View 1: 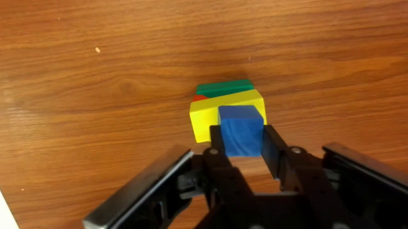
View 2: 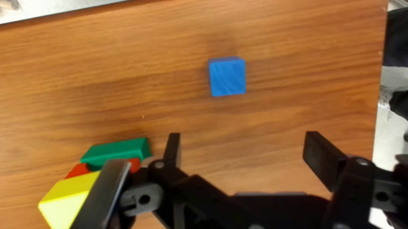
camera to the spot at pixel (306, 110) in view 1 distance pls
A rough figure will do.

27 cm

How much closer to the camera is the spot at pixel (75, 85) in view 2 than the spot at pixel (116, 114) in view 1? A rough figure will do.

6 cm

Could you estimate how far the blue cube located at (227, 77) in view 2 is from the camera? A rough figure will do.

19 cm

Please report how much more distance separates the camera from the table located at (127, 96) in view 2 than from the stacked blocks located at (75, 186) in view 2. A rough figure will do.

6 cm

